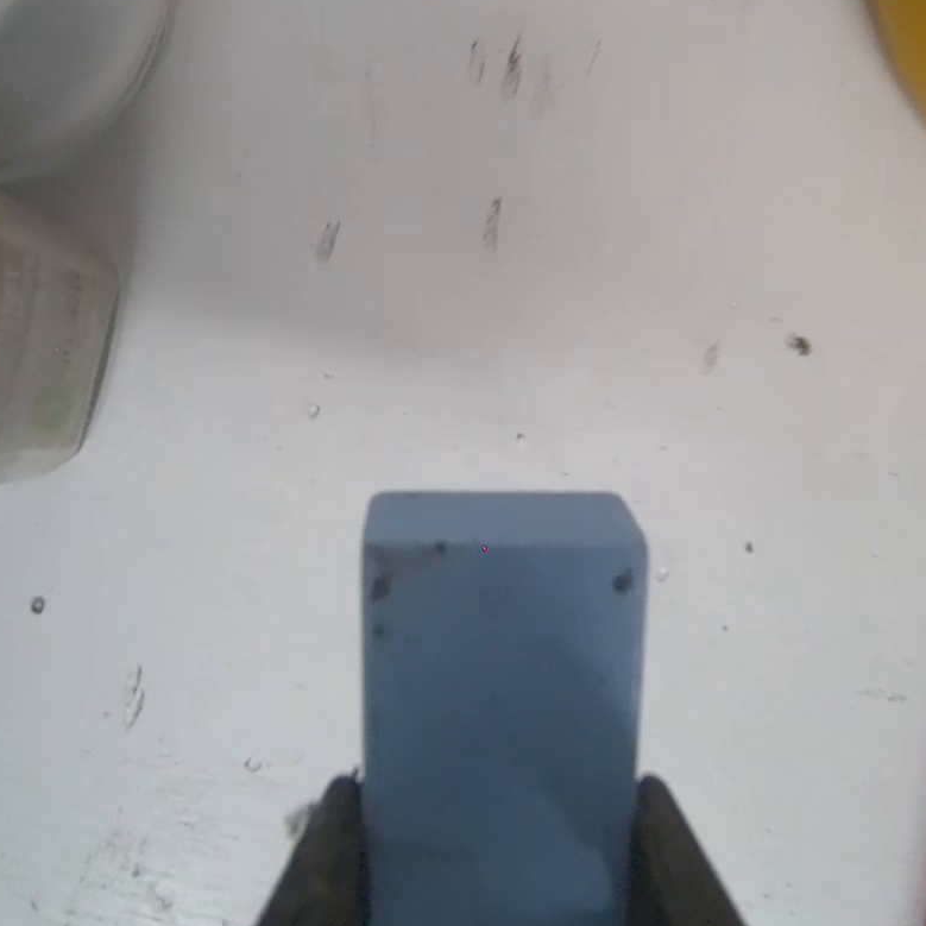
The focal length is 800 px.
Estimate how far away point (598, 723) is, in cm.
8.1
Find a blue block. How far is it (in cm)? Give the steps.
Position in the image: (502, 581)
Opposite edges: (364, 788), (635, 788)
Apparent size = 635 - 364 = 271 px
Real size ~ 2.8 cm
Distance = focal length * real size / apparent size = 800 * 2.8 / 271 = 8.3 cm
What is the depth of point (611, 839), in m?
0.083
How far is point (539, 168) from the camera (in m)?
0.199
